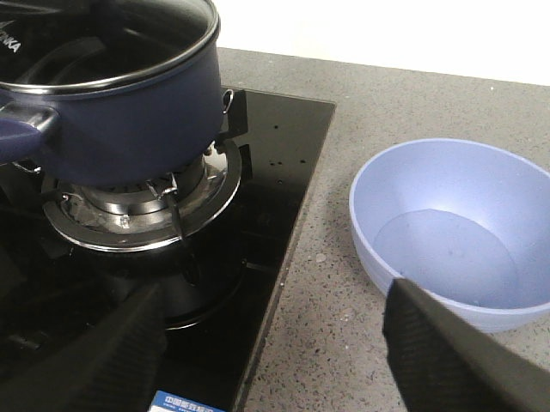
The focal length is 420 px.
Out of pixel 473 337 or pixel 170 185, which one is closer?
pixel 473 337

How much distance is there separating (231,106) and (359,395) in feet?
0.871

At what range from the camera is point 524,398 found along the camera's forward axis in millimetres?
62

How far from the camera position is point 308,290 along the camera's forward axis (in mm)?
319

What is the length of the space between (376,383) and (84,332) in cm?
20.0

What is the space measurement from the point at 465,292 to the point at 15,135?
12.10 inches

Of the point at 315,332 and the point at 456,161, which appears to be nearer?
the point at 315,332

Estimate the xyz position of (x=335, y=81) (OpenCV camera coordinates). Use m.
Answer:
(0.071, -0.144, 0.525)

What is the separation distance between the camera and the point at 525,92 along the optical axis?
0.501 metres

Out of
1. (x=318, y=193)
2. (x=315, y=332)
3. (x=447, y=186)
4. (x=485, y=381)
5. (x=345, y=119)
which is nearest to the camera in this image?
(x=485, y=381)

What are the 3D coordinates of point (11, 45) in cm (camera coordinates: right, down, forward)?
(-16.4, -9.3, 26.0)

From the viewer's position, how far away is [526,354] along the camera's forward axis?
0.923 feet

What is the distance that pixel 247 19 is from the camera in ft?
1.836

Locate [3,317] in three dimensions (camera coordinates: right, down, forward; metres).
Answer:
(-0.197, 0.086, 0.304)

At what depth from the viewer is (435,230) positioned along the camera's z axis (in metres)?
0.348

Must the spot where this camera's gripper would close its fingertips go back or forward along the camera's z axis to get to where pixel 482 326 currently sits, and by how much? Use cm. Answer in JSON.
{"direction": "forward", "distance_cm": 12.1}

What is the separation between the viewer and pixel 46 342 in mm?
290

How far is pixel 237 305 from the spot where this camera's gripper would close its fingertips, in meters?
0.197

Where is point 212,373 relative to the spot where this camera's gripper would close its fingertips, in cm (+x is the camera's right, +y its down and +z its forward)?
(-4.3, 8.2, 15.5)

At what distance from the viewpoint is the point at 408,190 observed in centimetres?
35.9

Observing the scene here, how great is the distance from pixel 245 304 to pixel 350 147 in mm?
210

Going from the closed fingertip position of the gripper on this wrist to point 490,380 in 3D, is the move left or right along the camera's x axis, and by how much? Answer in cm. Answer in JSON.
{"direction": "right", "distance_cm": 3.3}

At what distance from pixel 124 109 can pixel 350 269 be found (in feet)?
0.659

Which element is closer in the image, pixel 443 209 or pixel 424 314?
pixel 424 314

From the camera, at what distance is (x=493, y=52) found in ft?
1.697

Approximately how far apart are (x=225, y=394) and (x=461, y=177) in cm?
24.4

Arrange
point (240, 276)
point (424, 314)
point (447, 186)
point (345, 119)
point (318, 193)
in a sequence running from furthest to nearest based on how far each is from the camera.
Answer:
point (345, 119), point (318, 193), point (447, 186), point (240, 276), point (424, 314)
